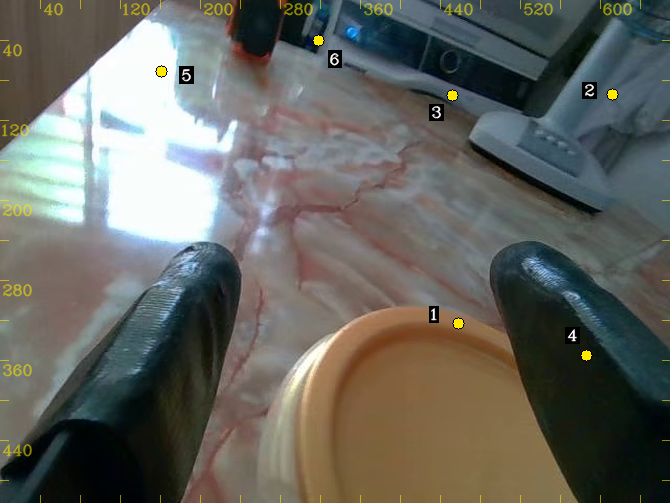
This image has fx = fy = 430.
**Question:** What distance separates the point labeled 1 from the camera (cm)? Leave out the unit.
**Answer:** 17.8

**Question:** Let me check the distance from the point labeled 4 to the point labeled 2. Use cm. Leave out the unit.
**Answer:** 96.3

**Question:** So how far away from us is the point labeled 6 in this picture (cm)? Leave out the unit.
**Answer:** 94.0

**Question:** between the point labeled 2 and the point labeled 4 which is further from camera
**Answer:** point labeled 2

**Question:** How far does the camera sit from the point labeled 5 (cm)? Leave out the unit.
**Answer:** 40.9

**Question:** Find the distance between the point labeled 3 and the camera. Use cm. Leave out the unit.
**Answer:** 85.4

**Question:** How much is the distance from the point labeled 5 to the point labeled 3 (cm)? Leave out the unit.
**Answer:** 61.3

